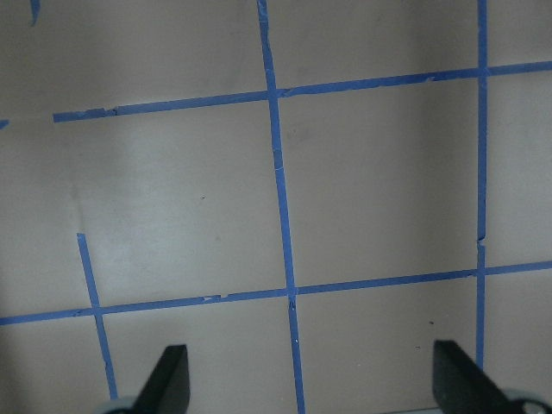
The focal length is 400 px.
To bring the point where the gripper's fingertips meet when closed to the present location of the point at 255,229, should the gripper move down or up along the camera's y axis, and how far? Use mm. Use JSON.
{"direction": "up", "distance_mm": 30}

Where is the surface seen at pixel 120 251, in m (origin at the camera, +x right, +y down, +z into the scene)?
(-0.192, 0.054, 0.489)

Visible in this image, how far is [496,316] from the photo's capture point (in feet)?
1.684

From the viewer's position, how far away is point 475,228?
1.600 ft

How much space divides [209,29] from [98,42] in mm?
122

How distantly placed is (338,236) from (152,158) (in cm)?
23.9

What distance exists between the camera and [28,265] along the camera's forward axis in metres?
0.492

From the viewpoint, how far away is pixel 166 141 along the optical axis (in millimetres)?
462

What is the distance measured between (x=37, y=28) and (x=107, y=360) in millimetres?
407

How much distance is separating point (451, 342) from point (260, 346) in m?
0.409

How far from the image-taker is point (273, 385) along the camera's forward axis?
1.741 ft

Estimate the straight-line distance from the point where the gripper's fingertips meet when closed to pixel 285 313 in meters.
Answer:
0.357

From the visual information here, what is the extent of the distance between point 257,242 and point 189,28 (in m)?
0.254

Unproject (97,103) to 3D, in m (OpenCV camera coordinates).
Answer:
(-0.203, -0.117, 0.452)

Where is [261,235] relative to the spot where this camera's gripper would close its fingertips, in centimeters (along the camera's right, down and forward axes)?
(-3.1, -2.3, 32.7)

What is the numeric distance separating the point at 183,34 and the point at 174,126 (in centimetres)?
10.0

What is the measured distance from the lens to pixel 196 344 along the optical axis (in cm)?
51.7

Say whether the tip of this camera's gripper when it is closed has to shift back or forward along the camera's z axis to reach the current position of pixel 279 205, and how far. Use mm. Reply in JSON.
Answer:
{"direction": "forward", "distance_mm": 319}

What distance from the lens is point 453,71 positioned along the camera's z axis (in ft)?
1.471

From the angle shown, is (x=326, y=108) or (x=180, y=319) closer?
(x=326, y=108)

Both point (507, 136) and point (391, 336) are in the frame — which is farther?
point (391, 336)

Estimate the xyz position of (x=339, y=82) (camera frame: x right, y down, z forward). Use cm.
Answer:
(6.9, -14.0, 44.9)

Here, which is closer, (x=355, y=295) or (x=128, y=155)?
(x=128, y=155)

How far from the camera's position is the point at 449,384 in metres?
0.130

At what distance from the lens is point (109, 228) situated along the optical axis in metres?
0.483
